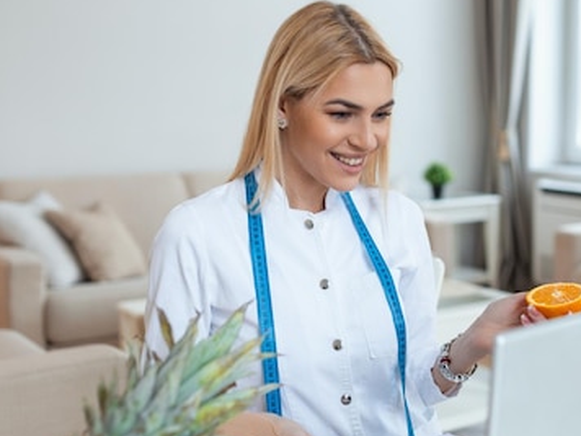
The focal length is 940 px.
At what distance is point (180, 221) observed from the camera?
1420 mm

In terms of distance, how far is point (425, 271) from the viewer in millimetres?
1570

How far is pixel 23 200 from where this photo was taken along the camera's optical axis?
4.36m

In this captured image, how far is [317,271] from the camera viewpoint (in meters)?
1.47

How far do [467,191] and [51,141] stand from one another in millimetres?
2587

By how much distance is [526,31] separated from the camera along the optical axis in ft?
17.7

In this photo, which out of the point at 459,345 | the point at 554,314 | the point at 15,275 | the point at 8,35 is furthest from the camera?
the point at 8,35

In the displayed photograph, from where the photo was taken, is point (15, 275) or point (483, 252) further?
point (483, 252)

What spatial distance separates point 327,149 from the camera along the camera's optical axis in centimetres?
145

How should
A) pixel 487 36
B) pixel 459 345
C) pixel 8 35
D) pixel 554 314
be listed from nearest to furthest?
pixel 554 314 < pixel 459 345 < pixel 8 35 < pixel 487 36

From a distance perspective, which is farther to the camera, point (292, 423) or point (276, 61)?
point (276, 61)

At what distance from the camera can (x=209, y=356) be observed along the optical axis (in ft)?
2.78

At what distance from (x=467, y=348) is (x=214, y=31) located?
380 centimetres

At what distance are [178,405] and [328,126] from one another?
694mm

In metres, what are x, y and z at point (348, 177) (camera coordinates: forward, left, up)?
(1.47, -0.09, 0.06)

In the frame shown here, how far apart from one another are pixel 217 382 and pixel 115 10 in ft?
13.4

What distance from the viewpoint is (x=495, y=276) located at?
5405mm

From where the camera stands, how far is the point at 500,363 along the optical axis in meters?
0.73

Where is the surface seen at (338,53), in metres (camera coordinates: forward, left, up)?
(1.41, -0.07, 0.25)

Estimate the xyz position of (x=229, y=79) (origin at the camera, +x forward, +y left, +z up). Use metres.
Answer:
(4.99, 0.32, 0.74)

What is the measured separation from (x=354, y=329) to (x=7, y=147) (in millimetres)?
3380

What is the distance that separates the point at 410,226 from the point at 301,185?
204 mm
